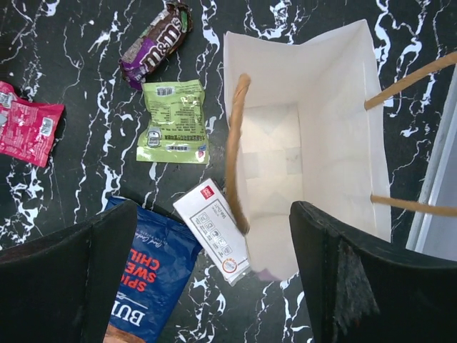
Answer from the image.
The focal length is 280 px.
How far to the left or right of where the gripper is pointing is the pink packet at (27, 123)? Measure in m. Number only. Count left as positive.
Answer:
0.25
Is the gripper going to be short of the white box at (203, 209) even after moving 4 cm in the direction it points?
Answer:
yes
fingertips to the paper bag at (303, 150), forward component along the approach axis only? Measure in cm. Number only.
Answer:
17
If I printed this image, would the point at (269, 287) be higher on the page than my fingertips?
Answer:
no
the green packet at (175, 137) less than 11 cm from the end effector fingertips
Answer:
no
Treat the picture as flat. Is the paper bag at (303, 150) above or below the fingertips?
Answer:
above
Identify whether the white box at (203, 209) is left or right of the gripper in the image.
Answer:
left
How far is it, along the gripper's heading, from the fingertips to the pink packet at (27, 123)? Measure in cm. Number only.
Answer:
20
